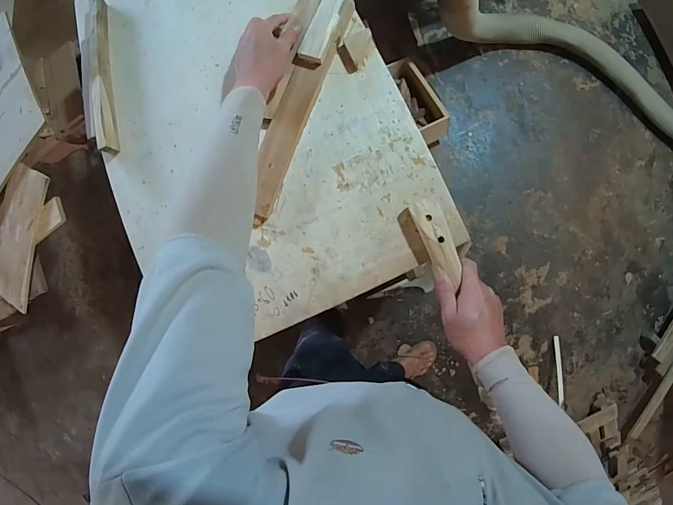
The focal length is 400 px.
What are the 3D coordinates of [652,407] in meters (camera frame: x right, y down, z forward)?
(1.393, 0.756, 1.289)

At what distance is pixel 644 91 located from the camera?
4.368 feet

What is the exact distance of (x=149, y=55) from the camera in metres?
0.608

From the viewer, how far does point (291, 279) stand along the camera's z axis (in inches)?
23.81

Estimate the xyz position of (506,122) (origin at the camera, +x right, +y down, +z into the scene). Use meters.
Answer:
(0.684, -0.516, 1.448)

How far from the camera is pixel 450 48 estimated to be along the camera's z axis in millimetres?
1437

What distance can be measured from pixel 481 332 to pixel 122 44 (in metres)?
0.795

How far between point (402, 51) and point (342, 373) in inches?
45.66

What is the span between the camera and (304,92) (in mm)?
569

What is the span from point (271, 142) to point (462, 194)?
43.13 inches

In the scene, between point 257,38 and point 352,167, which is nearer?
point 257,38

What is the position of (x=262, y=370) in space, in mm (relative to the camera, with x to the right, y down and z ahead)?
(-312, 499, 1616)

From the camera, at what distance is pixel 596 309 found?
143.3 cm

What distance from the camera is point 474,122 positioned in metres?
1.470

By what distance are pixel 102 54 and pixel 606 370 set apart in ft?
6.800

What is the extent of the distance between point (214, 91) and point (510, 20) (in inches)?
52.11

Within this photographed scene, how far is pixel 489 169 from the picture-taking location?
4.856 ft

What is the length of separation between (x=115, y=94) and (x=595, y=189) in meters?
1.715

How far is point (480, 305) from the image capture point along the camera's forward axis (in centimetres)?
51.6

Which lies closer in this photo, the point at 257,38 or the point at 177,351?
the point at 177,351

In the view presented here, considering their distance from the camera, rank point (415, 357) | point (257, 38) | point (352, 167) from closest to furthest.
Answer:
1. point (257, 38)
2. point (352, 167)
3. point (415, 357)

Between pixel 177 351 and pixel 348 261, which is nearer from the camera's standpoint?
pixel 177 351

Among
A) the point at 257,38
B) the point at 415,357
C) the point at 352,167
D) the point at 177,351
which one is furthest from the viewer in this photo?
the point at 415,357
